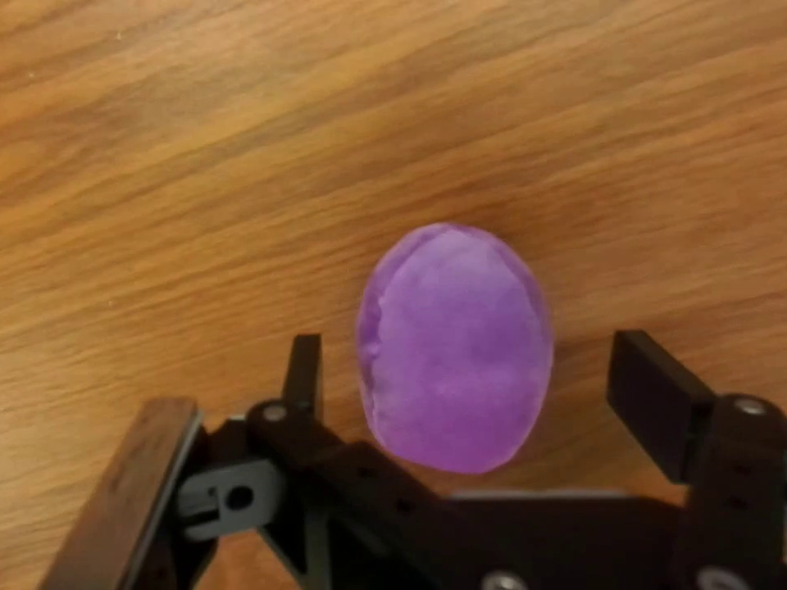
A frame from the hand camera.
The purple ball at (452, 322) less wide than 9 centimetres? Answer: yes
Please tell me the depth of the purple ball at (452, 322) as seen from the camera. I need it in cm. Round it. Digits only. Answer: 15
